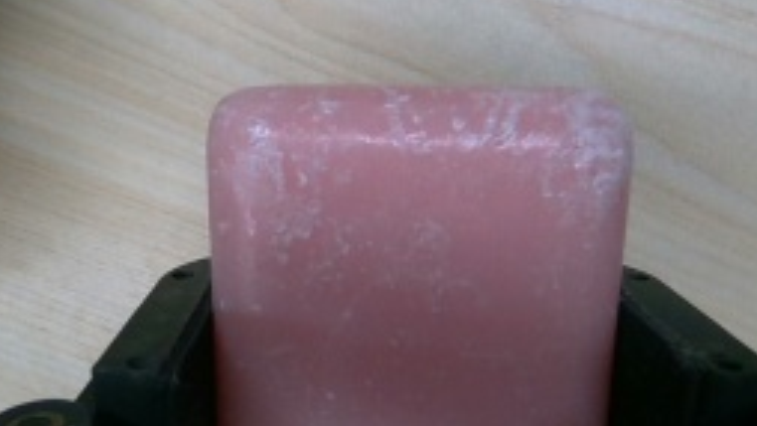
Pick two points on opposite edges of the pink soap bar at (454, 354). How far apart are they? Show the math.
Actual size ≈ 4.9 cm
Edge pixels: (219, 354), (609, 354)
Size in pixels = 609 − 219 = 390 px
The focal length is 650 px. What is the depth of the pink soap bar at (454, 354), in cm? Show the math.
Distance from the camera = focal length × actual size ÷ size in pixels = 650 × 4.9 ÷ 390 = 8.2 cm
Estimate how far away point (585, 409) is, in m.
0.080
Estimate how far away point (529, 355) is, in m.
0.078
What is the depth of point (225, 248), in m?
0.079
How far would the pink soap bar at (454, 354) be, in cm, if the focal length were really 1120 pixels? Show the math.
Distance from the camera = focal length × actual size ÷ size in pixels = 1120 × 4.9 ÷ 390 = 14.1 cm
